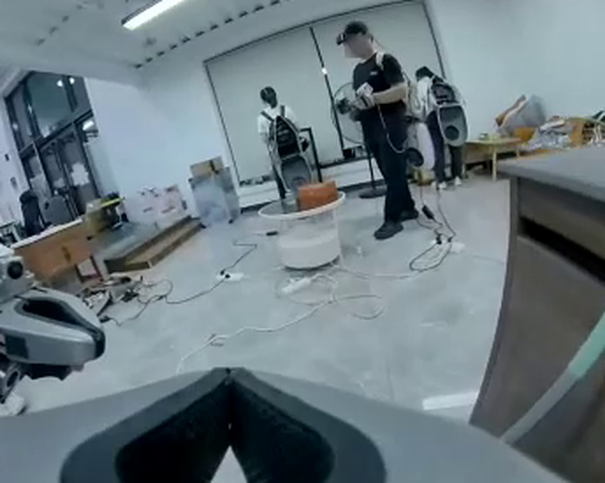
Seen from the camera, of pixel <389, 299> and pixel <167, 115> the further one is pixel <167, 115>.
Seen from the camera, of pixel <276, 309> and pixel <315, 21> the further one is pixel <315, 21>.
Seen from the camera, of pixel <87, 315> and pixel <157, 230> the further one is pixel <157, 230>.
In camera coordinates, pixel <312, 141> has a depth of 12.0 feet.
